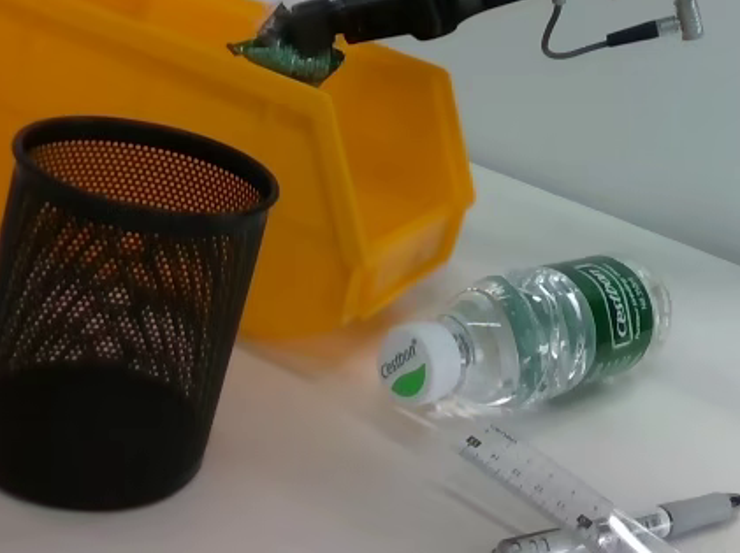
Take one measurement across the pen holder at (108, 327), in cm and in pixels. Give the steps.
Actual span ~ 13.0 cm
Opposite edges: (82, 509), (155, 124)
Apparent span = sqrt((155 - 82)**2 + (509 - 124)**2) = 392 px
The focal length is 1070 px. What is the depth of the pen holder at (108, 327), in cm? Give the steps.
Depth = focal length * actual span / apparent span = 1070 * 13.0 / 392 = 35.5 cm
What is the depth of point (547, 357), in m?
0.467
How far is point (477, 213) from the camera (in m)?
0.755
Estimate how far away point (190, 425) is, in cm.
35.6
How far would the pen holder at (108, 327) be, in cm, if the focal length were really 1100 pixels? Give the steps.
Depth = focal length * actual span / apparent span = 1100 * 13.0 / 392 = 36.5 cm
